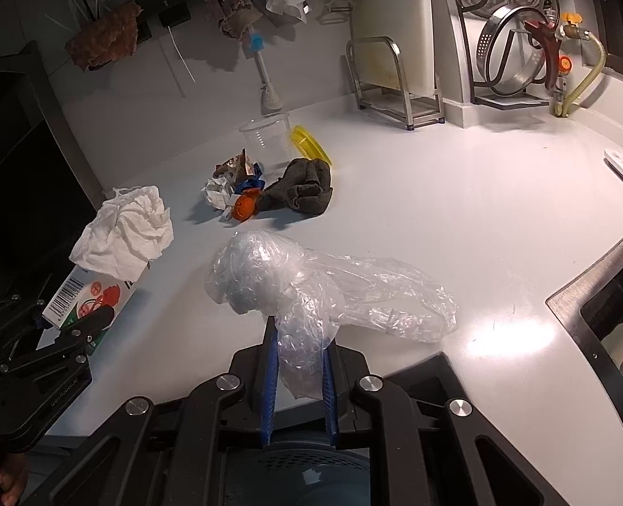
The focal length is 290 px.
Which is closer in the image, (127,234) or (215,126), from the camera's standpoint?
(127,234)

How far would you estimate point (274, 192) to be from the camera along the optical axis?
0.325 m

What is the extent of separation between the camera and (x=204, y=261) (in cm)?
30.8

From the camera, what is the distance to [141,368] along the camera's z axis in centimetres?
21.2

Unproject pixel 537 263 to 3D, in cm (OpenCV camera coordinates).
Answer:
(19.1, 0.7, 19.2)

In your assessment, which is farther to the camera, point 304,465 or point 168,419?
point 304,465

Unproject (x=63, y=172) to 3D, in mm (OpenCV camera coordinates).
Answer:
(-547, -187, 456)

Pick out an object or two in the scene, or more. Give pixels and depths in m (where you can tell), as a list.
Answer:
- carton (82, 296): 0.159 m
- yellow lid (309, 140): 0.359 m
- counter (461, 231): 0.243 m
- clear plastic bag (320, 287)
- orange scrap (244, 207): 0.340 m
- dark cloth (300, 187): 0.294 m

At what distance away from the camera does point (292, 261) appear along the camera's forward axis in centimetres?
12.7

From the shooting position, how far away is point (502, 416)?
12.2 cm

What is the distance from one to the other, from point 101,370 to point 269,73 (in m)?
0.613

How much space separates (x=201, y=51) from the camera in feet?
1.559

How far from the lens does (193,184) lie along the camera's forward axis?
1.673ft

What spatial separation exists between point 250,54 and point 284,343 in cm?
61.6

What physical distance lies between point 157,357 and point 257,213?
0.677 feet

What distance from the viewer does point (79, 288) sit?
0.523 feet

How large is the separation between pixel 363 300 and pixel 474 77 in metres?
0.461

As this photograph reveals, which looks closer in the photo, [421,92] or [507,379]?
[507,379]
